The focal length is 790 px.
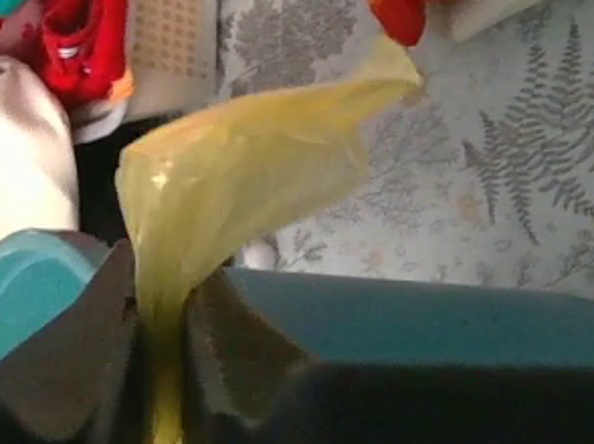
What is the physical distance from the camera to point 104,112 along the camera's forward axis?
58.6 centimetres

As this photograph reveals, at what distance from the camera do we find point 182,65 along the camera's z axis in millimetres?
607

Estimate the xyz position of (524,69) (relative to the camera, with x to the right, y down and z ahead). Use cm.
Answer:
(11.3, -7.8, 41.7)

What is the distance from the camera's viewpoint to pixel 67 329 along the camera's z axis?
9.6 cm

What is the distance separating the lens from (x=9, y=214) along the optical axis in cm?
68.1

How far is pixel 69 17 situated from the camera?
552mm

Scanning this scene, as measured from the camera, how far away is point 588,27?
392 millimetres

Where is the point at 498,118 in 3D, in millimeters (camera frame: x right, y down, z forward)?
(102, -55, 426)

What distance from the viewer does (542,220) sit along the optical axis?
40.4 cm

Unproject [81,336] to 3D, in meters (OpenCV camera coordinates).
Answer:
(-0.026, 0.014, 0.093)

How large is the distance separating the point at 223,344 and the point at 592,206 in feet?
1.070

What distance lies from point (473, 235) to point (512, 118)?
0.064 m

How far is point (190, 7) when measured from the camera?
610 mm

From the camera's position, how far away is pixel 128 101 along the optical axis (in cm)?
56.7
